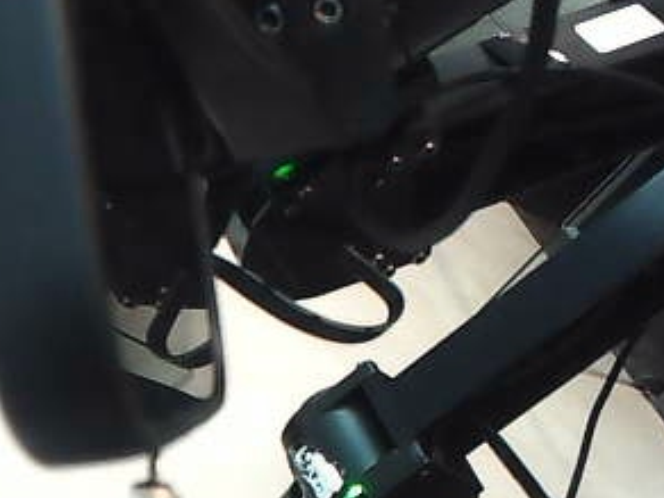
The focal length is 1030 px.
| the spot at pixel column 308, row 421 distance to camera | 51 centimetres |
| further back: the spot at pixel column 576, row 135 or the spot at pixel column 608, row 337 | the spot at pixel column 608, row 337 |
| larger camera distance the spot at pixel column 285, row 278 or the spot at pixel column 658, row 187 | the spot at pixel column 658, row 187 |
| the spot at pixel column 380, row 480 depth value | 48 centimetres |
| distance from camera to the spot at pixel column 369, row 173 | 32 centimetres |
